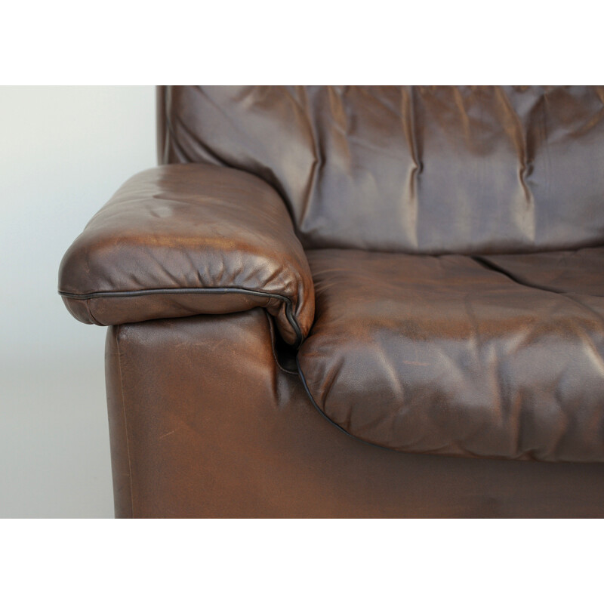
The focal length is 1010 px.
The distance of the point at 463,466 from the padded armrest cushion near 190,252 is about 38.3 centimeters.
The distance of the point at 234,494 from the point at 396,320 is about 26.3 centimeters.
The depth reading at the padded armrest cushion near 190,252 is 105.2 centimeters.
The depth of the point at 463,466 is 112.4 centimeters.
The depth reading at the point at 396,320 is 108.2 centimeters.
